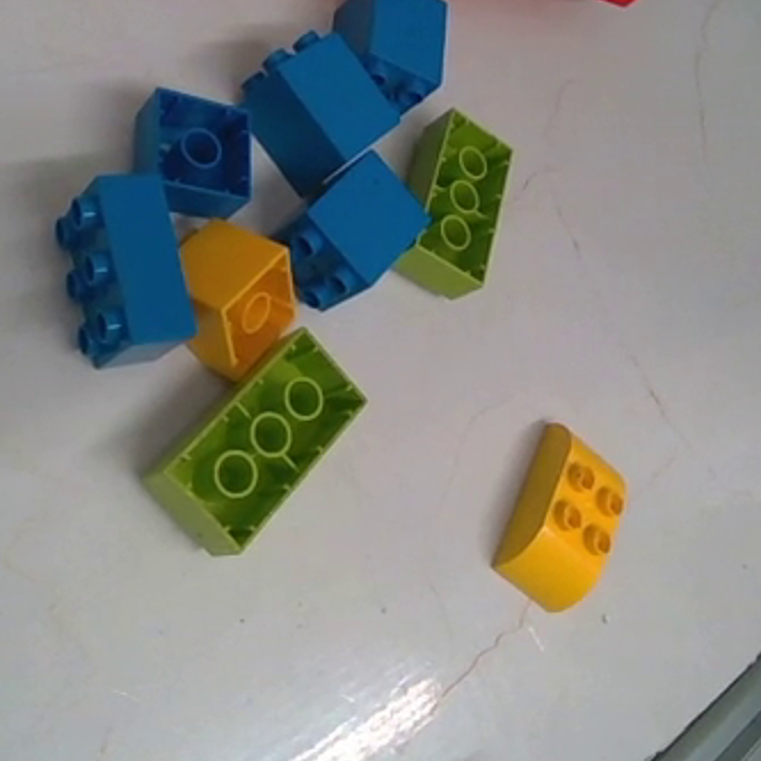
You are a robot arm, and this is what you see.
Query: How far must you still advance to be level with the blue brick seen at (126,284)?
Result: 5.8 in
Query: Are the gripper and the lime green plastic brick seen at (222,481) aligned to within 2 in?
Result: No
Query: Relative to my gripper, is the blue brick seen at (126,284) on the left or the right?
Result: Left
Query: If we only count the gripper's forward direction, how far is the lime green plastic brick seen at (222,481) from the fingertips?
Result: 5.6 in
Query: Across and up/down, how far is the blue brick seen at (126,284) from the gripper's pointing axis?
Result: Left: 2.6 in; down: 1.0 in
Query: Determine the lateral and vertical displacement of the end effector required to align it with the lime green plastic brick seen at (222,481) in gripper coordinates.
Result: Left: 1.7 in; down: 3.3 in
